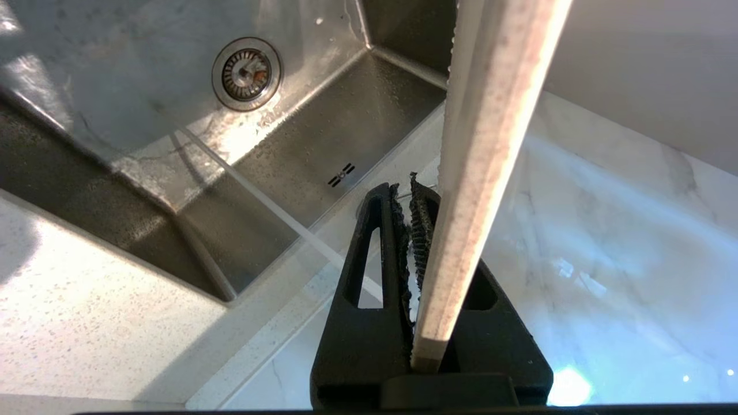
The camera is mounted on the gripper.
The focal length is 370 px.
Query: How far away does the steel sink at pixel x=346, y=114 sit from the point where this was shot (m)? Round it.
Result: 0.66 metres
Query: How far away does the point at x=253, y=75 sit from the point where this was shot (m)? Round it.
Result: 0.59 metres
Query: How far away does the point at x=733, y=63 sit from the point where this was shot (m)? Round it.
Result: 0.51 metres
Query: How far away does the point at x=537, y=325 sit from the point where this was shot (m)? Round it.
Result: 0.56 metres
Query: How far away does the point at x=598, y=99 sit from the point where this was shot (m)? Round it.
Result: 0.71 metres
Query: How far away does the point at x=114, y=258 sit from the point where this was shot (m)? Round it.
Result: 0.35 metres
